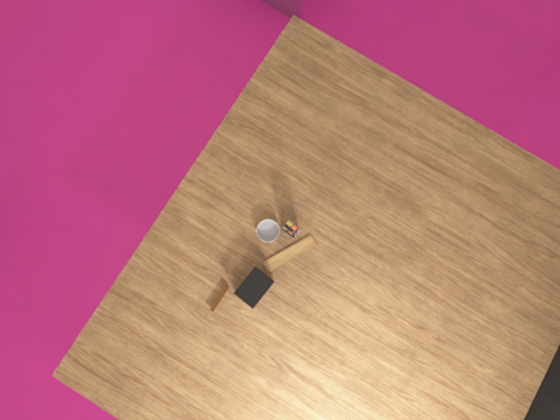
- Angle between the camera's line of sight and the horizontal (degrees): 82
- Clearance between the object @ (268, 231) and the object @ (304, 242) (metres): 0.03
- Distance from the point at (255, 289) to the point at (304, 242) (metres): 0.16
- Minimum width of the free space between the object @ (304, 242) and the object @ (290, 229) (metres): 0.01
